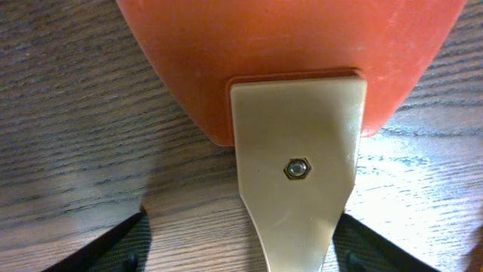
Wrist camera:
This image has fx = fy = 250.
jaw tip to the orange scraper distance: 6.1 cm
